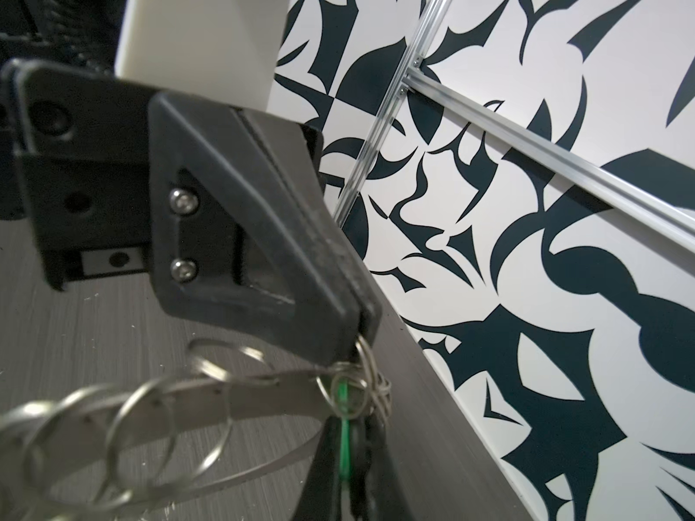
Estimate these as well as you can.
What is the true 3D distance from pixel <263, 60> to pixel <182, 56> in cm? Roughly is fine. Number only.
3

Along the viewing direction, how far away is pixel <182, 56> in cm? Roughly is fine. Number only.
10

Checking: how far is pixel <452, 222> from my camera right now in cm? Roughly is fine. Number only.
61

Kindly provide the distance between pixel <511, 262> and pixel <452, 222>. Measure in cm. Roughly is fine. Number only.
14

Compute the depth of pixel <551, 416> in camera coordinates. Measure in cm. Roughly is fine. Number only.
46

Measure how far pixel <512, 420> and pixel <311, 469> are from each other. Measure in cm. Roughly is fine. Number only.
57

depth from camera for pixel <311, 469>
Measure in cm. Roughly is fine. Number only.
7

